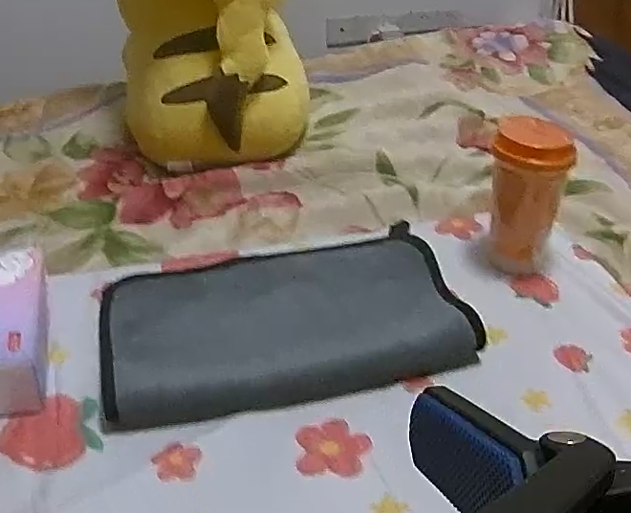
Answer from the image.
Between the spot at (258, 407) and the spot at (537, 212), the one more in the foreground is the spot at (258, 407).
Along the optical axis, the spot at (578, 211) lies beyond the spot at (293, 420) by 0.277 metres.
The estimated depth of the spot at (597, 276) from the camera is 0.669 metres.
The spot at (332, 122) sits 0.997 metres from the camera.
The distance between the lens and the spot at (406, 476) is 0.473 metres.
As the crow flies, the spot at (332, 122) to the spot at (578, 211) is 0.377 metres.
